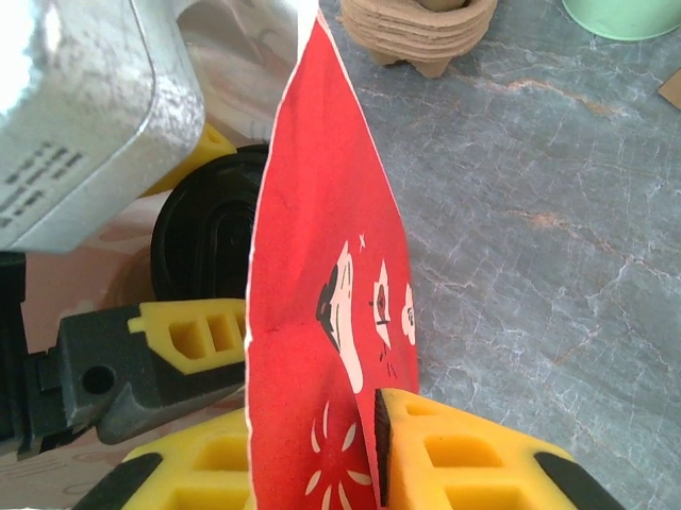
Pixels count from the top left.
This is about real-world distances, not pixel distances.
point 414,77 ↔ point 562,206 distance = 6.2in
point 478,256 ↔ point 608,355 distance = 4.2in
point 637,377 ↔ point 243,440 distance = 11.7in
